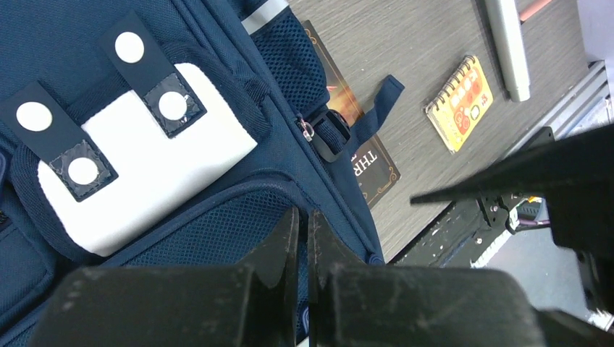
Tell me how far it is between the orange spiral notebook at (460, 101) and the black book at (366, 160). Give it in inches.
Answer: 6.5 inches
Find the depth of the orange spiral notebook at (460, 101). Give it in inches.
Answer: 16.2 inches
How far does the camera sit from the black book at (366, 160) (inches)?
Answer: 14.2 inches
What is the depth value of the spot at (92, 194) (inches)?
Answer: 5.4 inches
